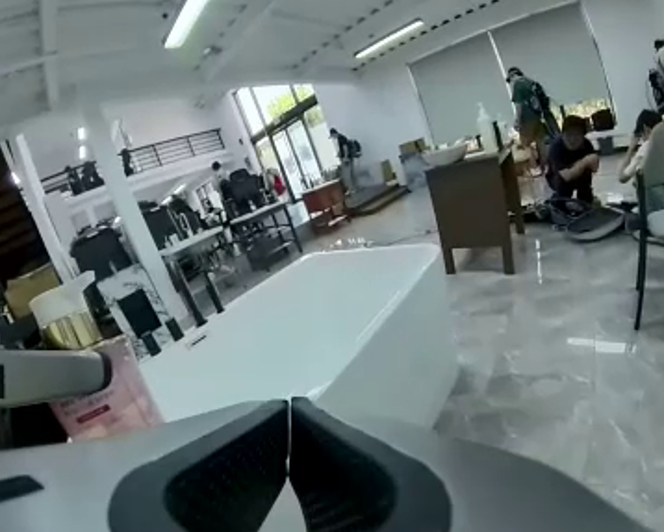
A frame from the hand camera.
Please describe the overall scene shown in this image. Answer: A dark two-fingered gripper is visible at the bottom of the view, with a large white tub-like object just beyond it. Behind it is a bright, spacious room with desks, chairs and a railing on a raised level. Several people are present on the right and in the background, some standing and others low to the ground or seated.
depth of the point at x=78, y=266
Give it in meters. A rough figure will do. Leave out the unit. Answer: 2.3
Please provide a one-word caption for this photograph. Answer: Workspace
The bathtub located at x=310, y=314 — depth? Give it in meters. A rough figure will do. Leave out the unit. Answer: 1.3
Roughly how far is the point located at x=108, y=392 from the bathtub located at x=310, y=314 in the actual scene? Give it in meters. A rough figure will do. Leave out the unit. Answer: 1.2
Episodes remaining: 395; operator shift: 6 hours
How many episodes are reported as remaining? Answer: 395 episodes
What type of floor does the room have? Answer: The room has a shiny grey floor with a marble-like pattern.
